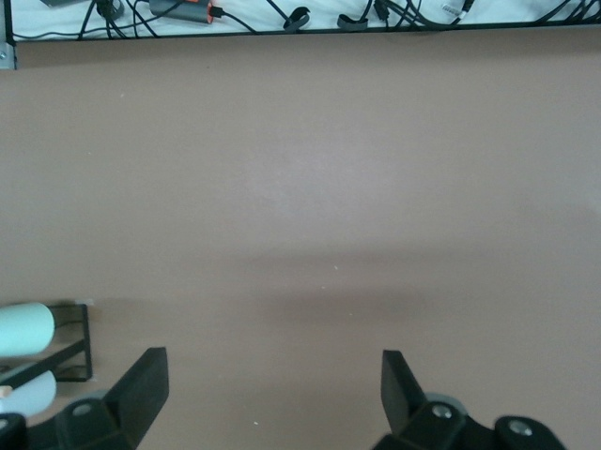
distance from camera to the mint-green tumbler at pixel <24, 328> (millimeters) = 500
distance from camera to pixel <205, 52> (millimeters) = 580
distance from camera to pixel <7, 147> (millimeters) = 609
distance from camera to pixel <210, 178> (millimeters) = 592
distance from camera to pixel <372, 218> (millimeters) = 581
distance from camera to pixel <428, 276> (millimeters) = 581
